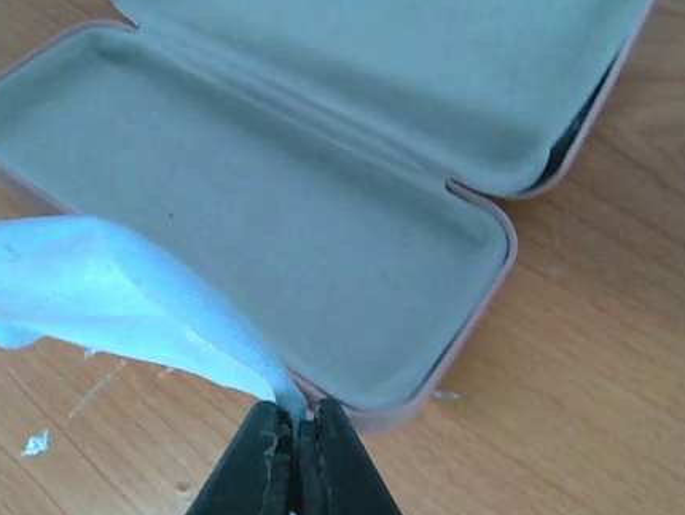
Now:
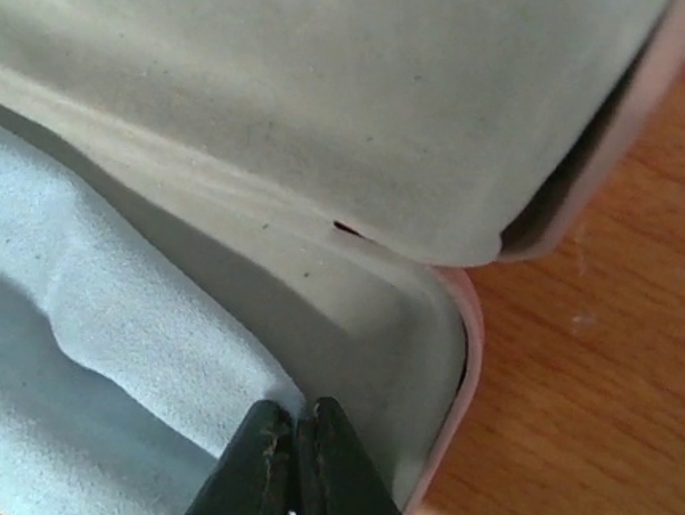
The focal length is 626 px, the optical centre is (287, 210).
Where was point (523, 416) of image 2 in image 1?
[522, 323]
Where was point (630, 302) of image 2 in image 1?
[580, 260]
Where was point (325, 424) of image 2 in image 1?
on the gripper
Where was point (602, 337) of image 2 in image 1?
[566, 279]
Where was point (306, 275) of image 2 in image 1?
[410, 235]
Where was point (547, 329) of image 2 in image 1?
[537, 274]
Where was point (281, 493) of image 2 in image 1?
on the gripper
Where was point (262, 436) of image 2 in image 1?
on the gripper
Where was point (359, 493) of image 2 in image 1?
on the gripper
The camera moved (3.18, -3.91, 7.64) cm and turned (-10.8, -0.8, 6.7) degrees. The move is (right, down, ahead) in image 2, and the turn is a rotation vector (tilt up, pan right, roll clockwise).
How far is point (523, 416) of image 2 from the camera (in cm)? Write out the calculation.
Same point in image 1: (522, 323)
Lens distortion: small
Corrected for the turn = (522, 323) rotated by (10.8, 0.8, -6.7) degrees = (534, 176)
Shift in y = 176 − 416 = -240 px
Pixels from centre = 176 − 210 = -34 px
Depth = (focal length × move down − pixels from centre × move ahead) / shift = (626 × (-3.91) − (-34) × 7.64) / (-240) = (-2447.66 − (-259.76)) / (-240) = -2187.9 / (-240) = 9.1 cm
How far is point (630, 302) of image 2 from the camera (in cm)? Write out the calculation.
Same point in image 1: (580, 260)
Lens distortion: small
Corrected for the turn = (580, 260) rotated by (10.8, 0.8, -6.7) degrees = (590, 106)
Shift in y = 106 − 302 = -196 px
Pixels from centre = 106 − 210 = -104 px
Depth = (focal length × move down − pixels from centre × move ahead) / shift = (626 × (-3.91) − (-104) × 7.64) / (-196) = (-2447.66 − (-794.56)) / (-196) = -1653.1 / (-196) = 8.4 cm
